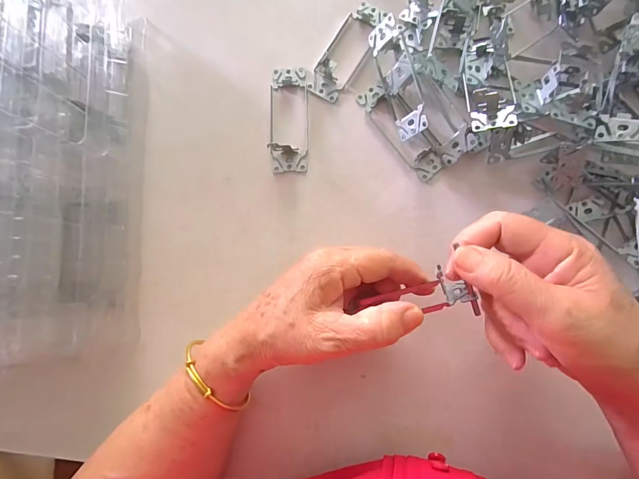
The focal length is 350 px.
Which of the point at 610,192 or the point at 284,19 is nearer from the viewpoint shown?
the point at 610,192

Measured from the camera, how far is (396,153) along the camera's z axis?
0.323 meters

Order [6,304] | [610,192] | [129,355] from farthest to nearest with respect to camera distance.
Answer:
1. [129,355]
2. [610,192]
3. [6,304]

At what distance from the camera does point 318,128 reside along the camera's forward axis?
1.097 feet

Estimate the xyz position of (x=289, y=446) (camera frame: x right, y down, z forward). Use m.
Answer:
(-0.026, 0.178, 0.303)

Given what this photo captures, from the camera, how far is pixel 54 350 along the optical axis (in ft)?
0.874

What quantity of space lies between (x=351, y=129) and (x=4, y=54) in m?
0.268

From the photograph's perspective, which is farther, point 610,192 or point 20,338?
point 610,192

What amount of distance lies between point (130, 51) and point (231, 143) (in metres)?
0.151

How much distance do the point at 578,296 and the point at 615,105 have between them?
205 mm

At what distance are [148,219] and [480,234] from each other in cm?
30.1

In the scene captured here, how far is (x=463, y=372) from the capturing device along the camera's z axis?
28.9 cm

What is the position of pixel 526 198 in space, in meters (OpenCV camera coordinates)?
(0.182, -0.036, 0.298)

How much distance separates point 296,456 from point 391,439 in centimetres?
8.3

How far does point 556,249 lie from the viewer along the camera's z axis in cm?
19.9

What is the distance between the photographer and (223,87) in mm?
351

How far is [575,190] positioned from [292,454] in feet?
1.096

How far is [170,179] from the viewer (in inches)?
13.73

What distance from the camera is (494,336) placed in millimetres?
242

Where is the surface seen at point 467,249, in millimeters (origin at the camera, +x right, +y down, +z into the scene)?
(92, 6, 212)

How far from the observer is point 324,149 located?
33.2cm

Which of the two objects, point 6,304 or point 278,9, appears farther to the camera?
point 278,9

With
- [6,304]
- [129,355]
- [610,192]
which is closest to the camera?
[6,304]
